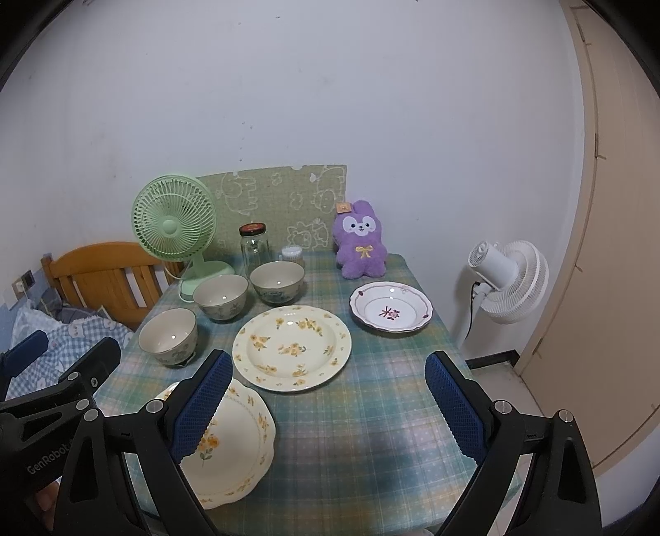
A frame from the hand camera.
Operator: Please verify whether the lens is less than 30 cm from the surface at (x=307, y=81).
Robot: no
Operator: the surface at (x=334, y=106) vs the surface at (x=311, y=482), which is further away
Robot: the surface at (x=334, y=106)
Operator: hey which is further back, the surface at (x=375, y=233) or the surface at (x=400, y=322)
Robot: the surface at (x=375, y=233)
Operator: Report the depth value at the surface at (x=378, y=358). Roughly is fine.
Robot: around 43 cm
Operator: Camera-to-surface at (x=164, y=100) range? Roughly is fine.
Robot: around 49 cm
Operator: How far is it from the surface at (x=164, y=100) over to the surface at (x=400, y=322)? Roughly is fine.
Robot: around 90 cm
